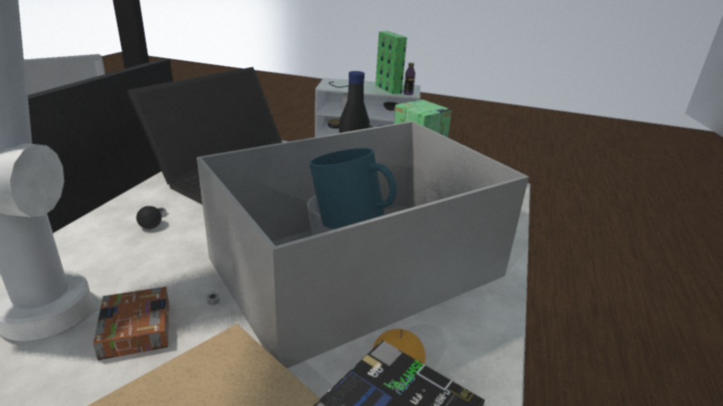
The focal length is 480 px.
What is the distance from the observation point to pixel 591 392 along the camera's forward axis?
1.677 metres

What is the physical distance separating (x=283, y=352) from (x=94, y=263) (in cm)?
36.3

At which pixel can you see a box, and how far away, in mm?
[132, 323], 572 mm

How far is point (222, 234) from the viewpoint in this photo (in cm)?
63.4

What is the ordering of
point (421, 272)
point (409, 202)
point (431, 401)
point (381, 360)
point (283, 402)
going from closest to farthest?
point (431, 401), point (381, 360), point (283, 402), point (421, 272), point (409, 202)

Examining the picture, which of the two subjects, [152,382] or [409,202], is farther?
[409,202]

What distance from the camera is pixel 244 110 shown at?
1.086 metres

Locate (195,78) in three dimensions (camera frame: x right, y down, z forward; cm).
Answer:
(-34.9, -26.2, 100.5)

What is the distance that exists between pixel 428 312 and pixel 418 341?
125 millimetres

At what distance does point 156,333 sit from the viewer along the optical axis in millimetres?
561

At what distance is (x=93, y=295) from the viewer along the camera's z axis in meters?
0.653

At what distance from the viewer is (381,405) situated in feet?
0.877

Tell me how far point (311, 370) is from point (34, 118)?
0.736 metres

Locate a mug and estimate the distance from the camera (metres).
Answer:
[350, 187], 0.628 metres

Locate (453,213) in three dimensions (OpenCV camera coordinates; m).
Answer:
(0.116, 0.013, 0.603)

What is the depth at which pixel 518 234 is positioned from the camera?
2.797 ft

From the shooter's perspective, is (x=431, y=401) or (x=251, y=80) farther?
(x=251, y=80)

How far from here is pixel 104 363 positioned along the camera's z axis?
1.805 feet

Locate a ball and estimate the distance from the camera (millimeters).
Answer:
(148,217), 783 millimeters

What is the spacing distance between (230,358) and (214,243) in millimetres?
205
